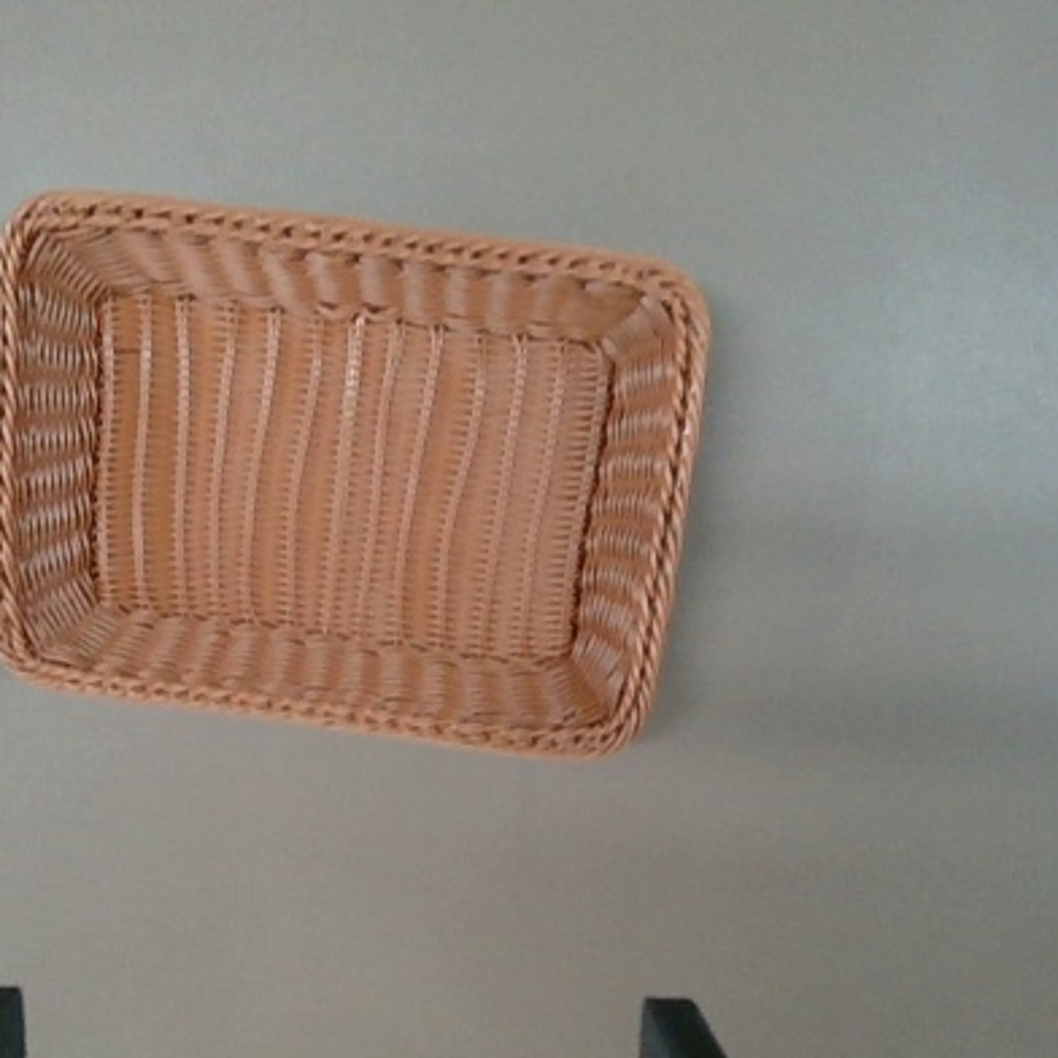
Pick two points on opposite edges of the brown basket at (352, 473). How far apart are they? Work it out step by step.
Physical size ≈ 23.7 cm
Opposite edges: (302, 715), (362, 222)
Size in pixels = √((362 - 302)² + (715 - 222)²) = 497 px
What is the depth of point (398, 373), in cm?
54.4
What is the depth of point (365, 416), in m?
0.550
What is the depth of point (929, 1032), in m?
0.603
